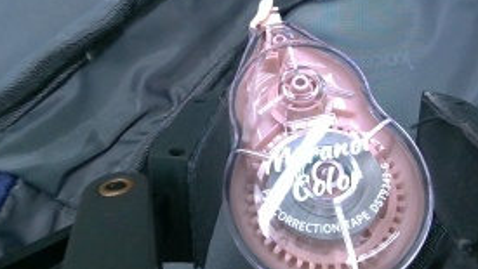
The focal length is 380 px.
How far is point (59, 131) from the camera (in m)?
0.119
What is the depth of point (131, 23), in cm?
12.4
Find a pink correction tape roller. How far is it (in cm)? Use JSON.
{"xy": [329, 195], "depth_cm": 8.0}
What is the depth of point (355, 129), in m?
0.088
